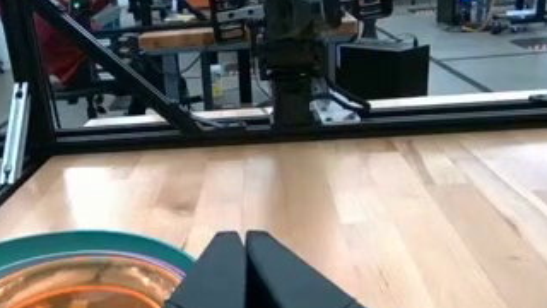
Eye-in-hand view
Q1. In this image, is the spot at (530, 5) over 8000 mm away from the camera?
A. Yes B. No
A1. B

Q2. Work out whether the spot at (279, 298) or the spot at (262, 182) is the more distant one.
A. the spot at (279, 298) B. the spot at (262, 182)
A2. B

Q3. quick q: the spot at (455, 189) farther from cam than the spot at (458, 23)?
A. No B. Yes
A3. A

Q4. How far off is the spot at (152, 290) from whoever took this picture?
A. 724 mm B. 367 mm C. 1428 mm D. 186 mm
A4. B

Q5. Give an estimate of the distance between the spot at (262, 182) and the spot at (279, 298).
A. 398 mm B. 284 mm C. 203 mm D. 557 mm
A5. D

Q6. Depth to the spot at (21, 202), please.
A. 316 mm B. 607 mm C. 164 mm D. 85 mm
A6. B

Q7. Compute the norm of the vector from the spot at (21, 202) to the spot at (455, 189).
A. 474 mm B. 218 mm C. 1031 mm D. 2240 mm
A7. A

